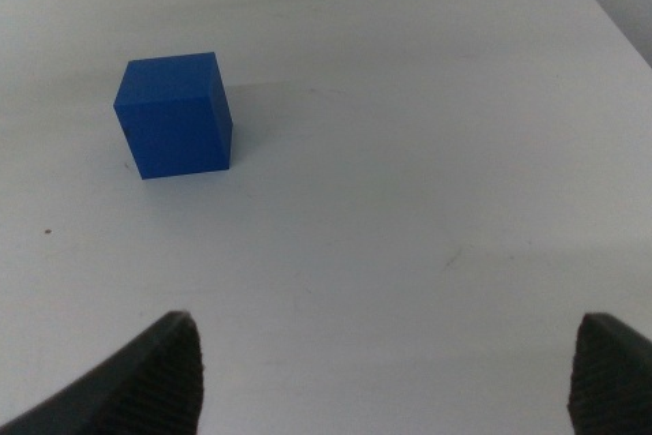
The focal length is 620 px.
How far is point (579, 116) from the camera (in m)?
0.39
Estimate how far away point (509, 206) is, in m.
0.33
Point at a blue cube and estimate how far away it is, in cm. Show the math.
Pixel: (169, 105)
Edge pixels: (166, 58), (180, 173)
Size in the image = sqrt((180 - 166)^2 + (173 - 58)^2) = 116 px
True size: about 6.9 cm
Distance = focal length * true size / size in the image = 620 * 6.9 / 116 = 36.9 cm
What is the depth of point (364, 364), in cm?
26.3
